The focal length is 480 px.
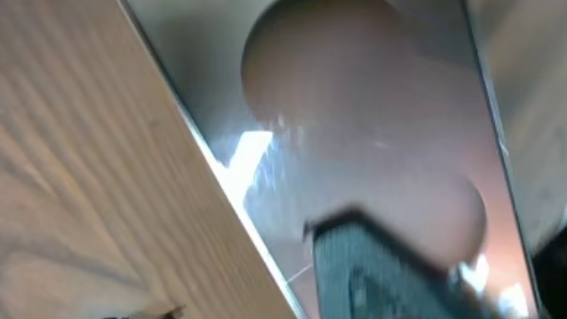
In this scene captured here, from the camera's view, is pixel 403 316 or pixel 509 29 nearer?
pixel 403 316

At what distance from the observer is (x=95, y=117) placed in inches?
9.45

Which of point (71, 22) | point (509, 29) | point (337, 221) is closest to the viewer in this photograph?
point (337, 221)

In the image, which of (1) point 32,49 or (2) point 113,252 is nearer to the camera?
(1) point 32,49

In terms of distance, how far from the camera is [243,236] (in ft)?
1.159

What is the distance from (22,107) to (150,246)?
0.409 feet

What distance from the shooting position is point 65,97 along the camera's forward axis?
22.7 cm

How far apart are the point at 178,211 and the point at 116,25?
12.7 centimetres

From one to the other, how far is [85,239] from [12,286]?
4.6cm

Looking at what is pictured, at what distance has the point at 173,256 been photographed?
33.3cm

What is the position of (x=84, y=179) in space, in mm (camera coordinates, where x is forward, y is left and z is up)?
(260, 100, -11)

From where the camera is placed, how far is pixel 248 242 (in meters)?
0.362

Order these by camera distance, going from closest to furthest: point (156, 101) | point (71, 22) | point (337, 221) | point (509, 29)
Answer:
point (337, 221) < point (71, 22) < point (156, 101) < point (509, 29)

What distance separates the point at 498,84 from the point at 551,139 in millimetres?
180

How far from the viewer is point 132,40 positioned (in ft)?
0.731

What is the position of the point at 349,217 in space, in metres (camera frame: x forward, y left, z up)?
(0.136, -0.019, -0.017)

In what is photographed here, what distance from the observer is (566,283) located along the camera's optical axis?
0.159m

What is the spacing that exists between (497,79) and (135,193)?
0.936 ft

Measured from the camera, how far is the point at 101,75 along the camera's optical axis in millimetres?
228

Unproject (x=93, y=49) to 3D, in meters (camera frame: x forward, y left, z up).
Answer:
(0.218, 0.080, 0.047)

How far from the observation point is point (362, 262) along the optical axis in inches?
5.30

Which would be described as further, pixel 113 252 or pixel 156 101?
pixel 113 252
